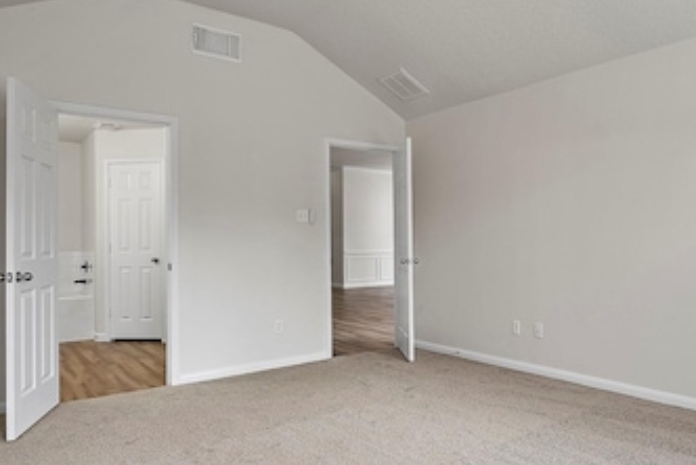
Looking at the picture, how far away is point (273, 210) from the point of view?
5.12m

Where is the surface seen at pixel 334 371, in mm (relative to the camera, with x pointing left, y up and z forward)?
(80, -1183, 4868)

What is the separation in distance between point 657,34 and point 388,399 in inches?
122

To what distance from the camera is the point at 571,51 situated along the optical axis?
12.9 feet

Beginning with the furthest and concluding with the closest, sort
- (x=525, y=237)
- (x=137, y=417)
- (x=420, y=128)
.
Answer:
(x=420, y=128)
(x=525, y=237)
(x=137, y=417)

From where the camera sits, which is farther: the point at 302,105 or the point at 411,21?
the point at 302,105

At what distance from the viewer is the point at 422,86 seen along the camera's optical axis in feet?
16.9

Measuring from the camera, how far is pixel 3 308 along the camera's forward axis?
4.16 metres

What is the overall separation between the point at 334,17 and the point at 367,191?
724cm

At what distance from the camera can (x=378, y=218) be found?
1188cm

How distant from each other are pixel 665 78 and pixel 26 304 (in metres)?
4.31

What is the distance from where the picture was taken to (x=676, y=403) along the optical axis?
3499 millimetres

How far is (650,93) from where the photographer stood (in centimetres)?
365

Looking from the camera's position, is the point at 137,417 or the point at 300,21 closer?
the point at 137,417

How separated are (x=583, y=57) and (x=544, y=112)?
23.0 inches

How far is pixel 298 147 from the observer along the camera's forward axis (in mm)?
5250

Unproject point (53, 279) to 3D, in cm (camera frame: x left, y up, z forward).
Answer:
(198, -33, 426)

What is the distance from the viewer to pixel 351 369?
4.91 metres

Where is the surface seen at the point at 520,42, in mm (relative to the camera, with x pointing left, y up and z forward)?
(-1299, 1411, 4053)

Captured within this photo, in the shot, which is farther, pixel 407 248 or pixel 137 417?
pixel 407 248

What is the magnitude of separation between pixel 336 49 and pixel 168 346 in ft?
9.40

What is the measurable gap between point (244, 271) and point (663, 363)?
133 inches

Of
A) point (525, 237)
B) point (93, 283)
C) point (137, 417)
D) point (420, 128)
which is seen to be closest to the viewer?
point (137, 417)
